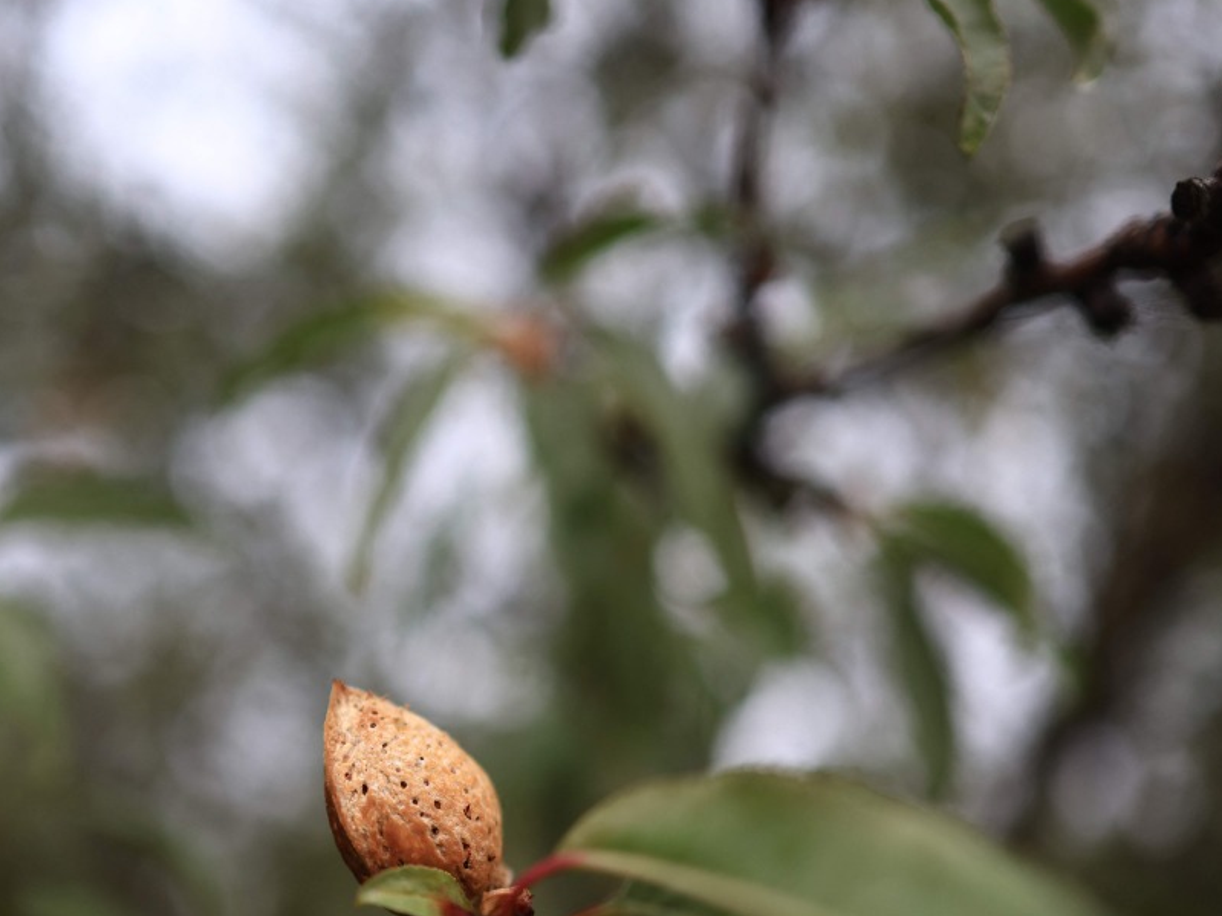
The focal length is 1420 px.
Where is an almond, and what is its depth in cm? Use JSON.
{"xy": [406, 795], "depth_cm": 19.0}
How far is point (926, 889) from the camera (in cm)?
14.2
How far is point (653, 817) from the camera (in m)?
0.169
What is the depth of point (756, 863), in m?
0.155
